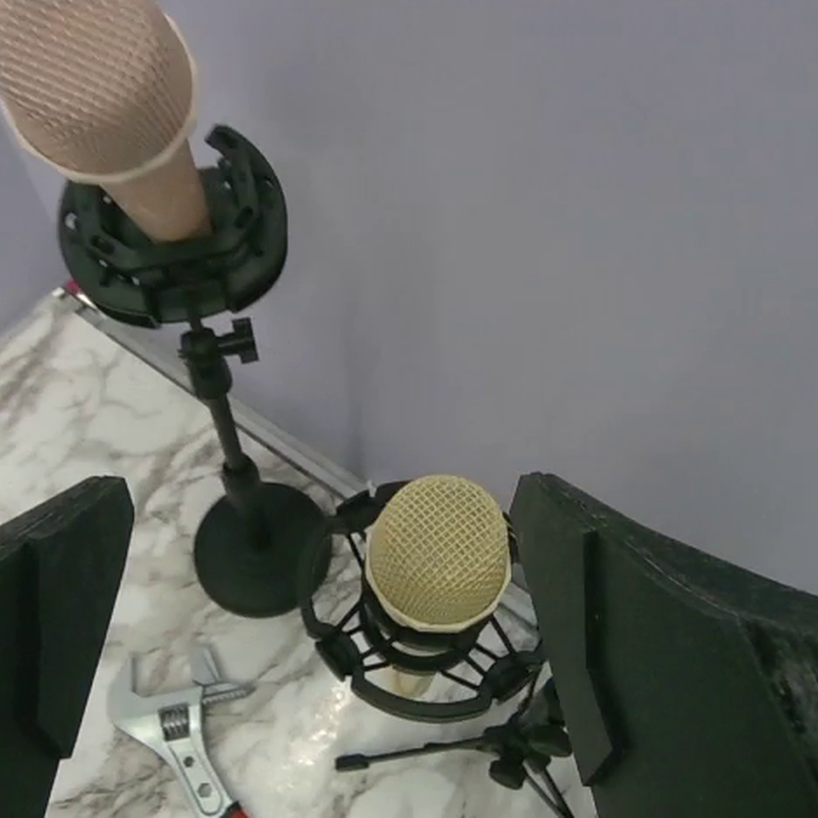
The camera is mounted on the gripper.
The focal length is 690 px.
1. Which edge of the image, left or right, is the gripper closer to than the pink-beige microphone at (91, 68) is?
Right.
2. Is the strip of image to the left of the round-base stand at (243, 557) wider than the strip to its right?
No.
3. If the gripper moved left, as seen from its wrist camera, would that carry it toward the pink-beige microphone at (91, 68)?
Yes.
